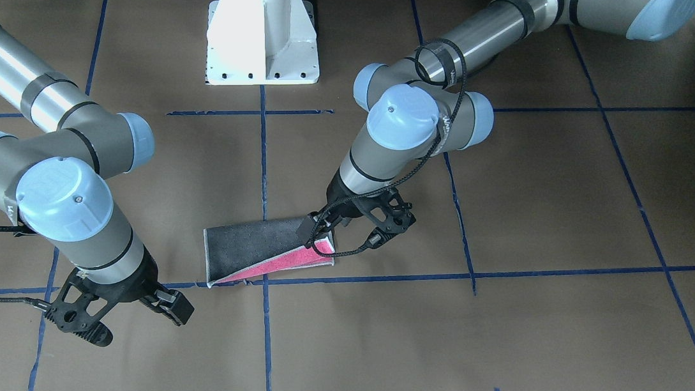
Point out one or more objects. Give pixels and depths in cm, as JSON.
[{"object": "white pedestal column", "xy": [251, 39], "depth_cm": 100.5}]
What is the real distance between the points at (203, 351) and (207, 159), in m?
0.397
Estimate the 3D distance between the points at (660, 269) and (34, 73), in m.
1.151
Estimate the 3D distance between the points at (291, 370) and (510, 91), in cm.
83.2
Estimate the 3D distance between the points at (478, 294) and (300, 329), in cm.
34.9
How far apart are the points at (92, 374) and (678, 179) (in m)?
1.260
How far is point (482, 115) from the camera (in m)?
0.588
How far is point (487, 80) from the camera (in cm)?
106.4
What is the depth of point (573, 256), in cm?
88.4
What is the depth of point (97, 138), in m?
0.541
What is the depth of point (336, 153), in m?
0.962
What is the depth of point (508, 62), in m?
1.088
